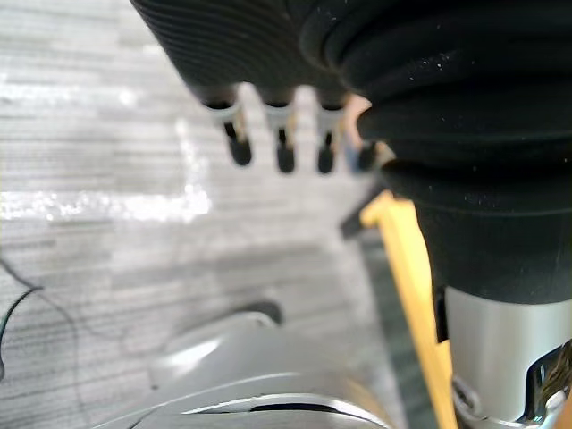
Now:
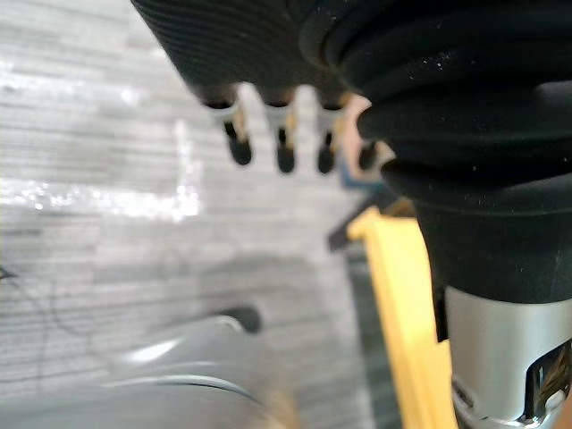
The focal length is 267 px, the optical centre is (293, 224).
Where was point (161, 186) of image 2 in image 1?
[168, 187]
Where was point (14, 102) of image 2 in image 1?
[13, 113]
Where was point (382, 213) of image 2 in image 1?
[397, 196]
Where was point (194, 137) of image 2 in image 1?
[196, 134]
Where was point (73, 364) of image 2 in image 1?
[102, 370]
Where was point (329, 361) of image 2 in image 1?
[352, 348]
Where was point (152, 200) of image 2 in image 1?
[161, 202]
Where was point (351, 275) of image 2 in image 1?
[367, 262]
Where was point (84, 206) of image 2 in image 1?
[94, 214]
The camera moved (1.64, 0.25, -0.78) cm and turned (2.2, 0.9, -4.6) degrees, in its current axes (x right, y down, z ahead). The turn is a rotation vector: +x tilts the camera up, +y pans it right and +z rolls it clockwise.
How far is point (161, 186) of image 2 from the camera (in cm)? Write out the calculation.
Same point in image 1: (168, 187)
Lens distortion: small
Without the rotation = (168, 187) rotated by (-2.2, -0.9, 4.6) degrees = (167, 187)
Parallax in x = 167 - 161 = 6 px, too small to triangulate
Estimated depth: about 52.9 cm
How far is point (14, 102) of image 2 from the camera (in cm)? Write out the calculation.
Same point in image 1: (13, 113)
Lens distortion: small
Without the rotation = (13, 113) rotated by (-2.2, -0.9, 4.6) degrees = (18, 101)
Parallax in x = 18 - 14 = 4 px, too small to triangulate
Estimated depth: about 49.0 cm
